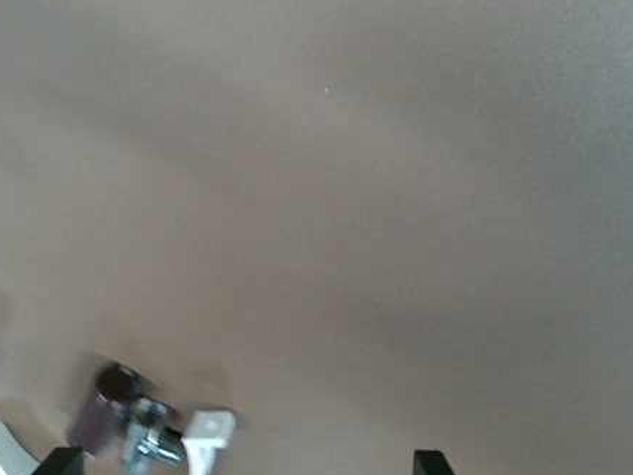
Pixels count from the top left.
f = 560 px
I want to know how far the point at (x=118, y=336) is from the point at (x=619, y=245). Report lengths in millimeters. 277 millimeters
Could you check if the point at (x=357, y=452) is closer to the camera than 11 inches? No
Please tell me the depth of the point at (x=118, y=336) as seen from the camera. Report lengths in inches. 13.0 inches
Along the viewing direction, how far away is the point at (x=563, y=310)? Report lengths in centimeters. 29.6 centimeters
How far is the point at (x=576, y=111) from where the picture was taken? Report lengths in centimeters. 25.0 centimeters
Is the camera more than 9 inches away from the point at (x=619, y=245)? Yes
